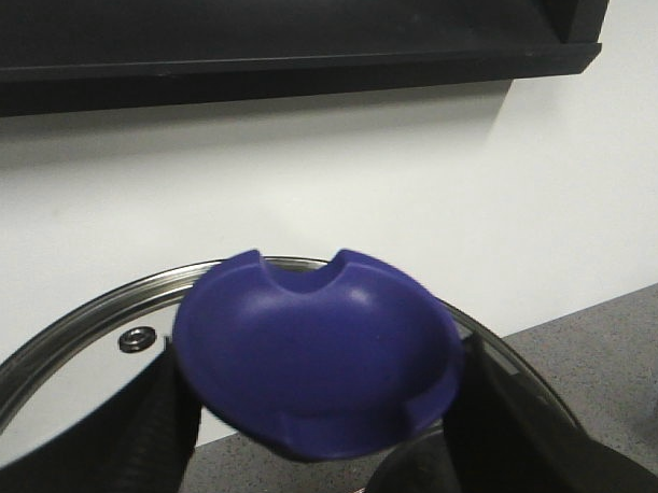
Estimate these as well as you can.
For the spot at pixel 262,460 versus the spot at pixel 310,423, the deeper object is the spot at pixel 262,460.
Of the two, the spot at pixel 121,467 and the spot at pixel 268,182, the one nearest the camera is the spot at pixel 121,467.
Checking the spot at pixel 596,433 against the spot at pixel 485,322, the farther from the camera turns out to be the spot at pixel 485,322.
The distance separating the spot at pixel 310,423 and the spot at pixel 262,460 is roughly 38.0 centimeters.
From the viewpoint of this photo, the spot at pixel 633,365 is 56.2 centimeters away.
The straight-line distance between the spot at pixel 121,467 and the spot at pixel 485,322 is 54.0 centimeters.
